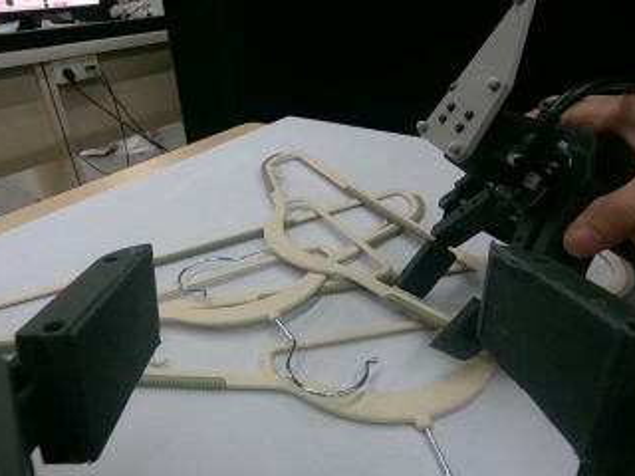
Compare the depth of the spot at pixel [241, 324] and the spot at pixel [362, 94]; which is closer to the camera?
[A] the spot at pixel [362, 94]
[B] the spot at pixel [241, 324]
B

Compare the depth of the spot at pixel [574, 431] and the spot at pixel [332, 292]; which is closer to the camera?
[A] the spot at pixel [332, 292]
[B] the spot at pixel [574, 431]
B

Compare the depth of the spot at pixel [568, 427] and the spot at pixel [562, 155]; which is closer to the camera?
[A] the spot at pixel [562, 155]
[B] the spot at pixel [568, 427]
B

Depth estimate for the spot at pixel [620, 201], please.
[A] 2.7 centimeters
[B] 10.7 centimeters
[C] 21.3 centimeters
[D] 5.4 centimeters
C

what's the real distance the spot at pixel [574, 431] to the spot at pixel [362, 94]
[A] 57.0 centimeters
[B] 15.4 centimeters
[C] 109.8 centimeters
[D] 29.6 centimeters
C

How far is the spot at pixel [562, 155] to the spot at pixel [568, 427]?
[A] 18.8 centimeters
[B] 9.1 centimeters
A

